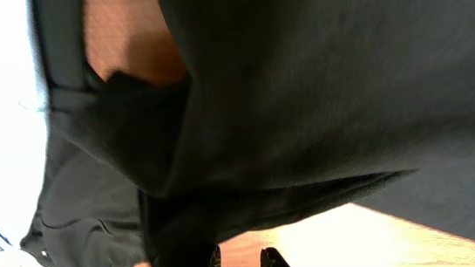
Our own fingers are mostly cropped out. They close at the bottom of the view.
Which way should I jog the tool to line it up with the dark cloth located at [347, 92], left or right?
right
What's the forward offset of the dark cloth located at [347, 92] from the fingertips along the tool axis? [centimeters]
7.8 centimeters
How far up or down in the gripper frame must the TCP shift to be aligned with the dark cloth located at [347, 92]? [centimeters]
up: 3.7 centimeters
